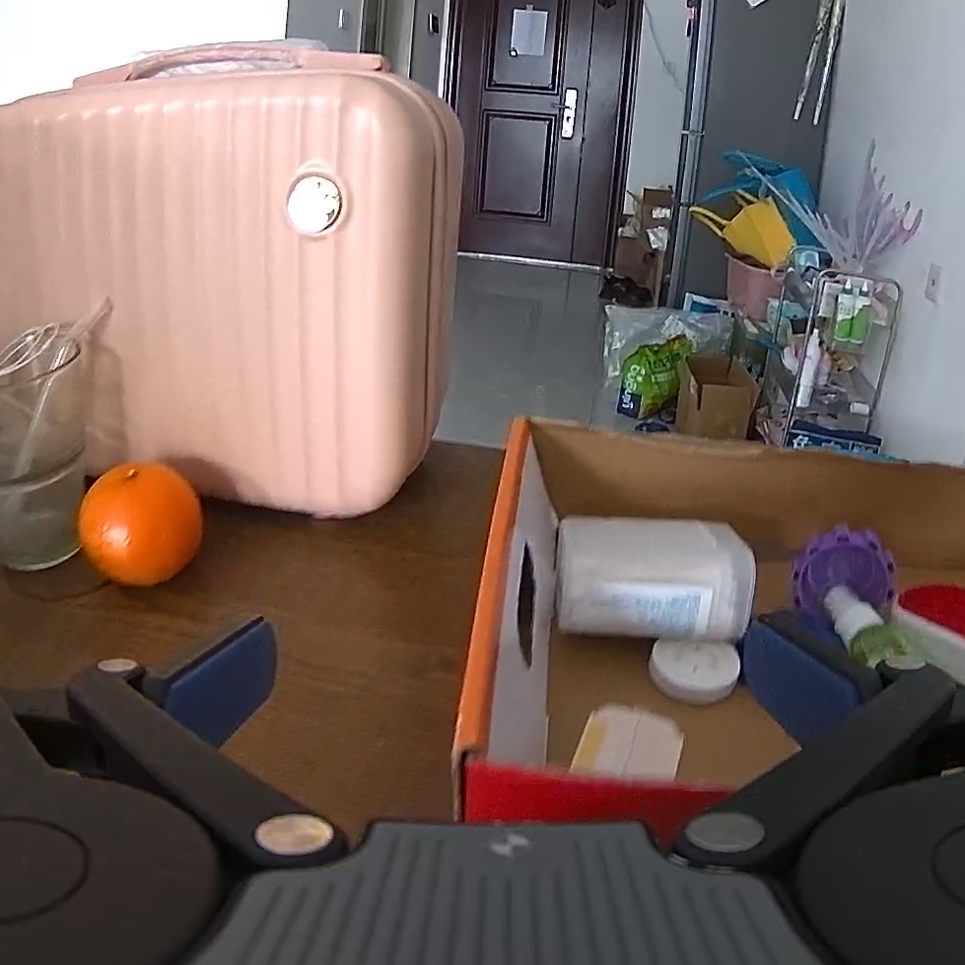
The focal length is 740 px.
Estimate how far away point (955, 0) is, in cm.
133.8
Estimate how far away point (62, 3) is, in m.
2.15
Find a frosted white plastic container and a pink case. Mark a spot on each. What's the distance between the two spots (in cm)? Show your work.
Frosted white plastic container: pixel (683, 581), depth ≈ 30.2 cm
Pink case: pixel (267, 358), depth ≈ 34.4 cm
Gap in the image plane ≈ 21.5 cm
Depth gap = 34.4 - 30.2 = 4.2 cm
Straight-line distance = sqrt(gap in the image plane^2 + depth gap^2) = sqrt(21.5^2 + 4.2^2) = 21.9 cm
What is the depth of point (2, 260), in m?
0.33
